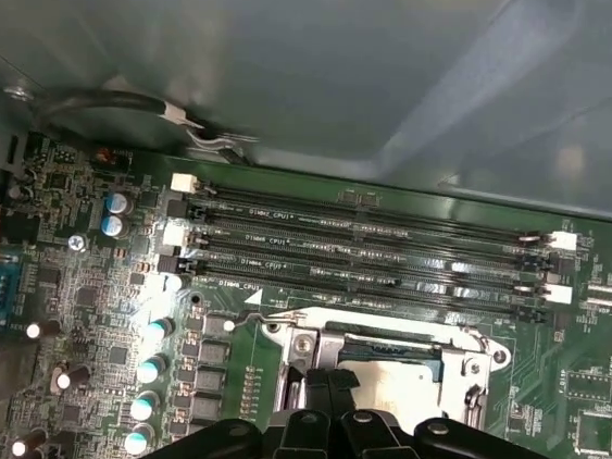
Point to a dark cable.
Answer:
(98, 100)

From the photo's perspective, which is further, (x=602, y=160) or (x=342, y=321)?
(x=342, y=321)

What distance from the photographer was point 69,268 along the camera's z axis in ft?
0.556

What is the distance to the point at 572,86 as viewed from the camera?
0.079m

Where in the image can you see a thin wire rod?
[251, 317]

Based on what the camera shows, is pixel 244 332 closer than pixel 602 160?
No

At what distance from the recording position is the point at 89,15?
3.33 inches

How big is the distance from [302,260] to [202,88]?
82 millimetres

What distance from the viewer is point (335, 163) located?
17.1cm

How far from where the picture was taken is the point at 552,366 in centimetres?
18.0

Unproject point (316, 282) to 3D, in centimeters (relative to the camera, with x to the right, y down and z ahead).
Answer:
(0.4, 2.1, 17.5)

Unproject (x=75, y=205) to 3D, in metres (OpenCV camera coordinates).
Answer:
(-0.093, -0.010, 0.171)

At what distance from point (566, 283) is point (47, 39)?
186 millimetres

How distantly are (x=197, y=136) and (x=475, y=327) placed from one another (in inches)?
5.22

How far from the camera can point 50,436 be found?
16.5 centimetres

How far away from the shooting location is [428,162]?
5.59 inches

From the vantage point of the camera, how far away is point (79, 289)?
0.169 meters

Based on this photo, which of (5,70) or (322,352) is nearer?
(5,70)
